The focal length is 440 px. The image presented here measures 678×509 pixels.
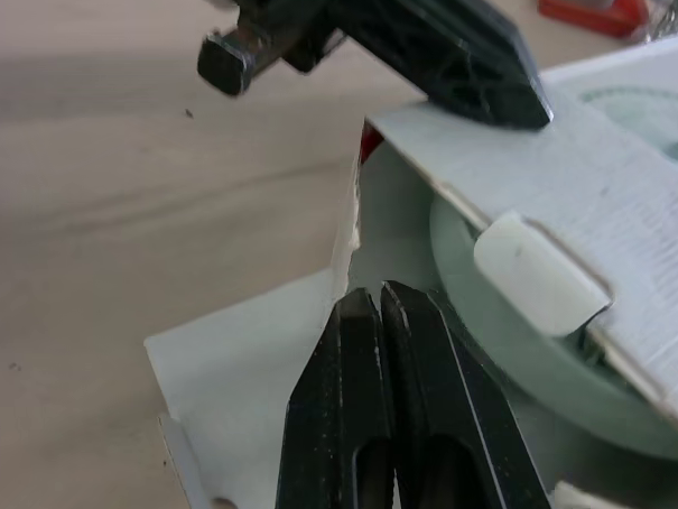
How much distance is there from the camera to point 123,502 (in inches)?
5.02

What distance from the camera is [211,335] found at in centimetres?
16.4

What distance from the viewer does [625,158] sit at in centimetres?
13.3

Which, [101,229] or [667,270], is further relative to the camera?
[101,229]

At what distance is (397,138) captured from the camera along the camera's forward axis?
0.429ft

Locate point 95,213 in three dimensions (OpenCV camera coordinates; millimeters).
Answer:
(-107, -18, 193)

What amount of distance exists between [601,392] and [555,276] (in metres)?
0.03

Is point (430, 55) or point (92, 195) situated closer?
point (430, 55)

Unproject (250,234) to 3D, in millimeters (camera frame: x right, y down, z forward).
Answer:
(-40, -9, 197)

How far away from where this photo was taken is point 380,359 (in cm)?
6.8

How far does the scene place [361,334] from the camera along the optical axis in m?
0.07

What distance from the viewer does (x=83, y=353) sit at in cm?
15.3

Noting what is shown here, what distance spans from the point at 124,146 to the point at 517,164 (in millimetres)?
188

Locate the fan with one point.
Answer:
(509,357)

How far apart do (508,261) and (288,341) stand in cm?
9.2

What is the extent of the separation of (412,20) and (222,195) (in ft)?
0.40

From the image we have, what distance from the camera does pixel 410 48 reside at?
131mm

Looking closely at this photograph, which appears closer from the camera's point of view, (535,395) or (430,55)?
(535,395)
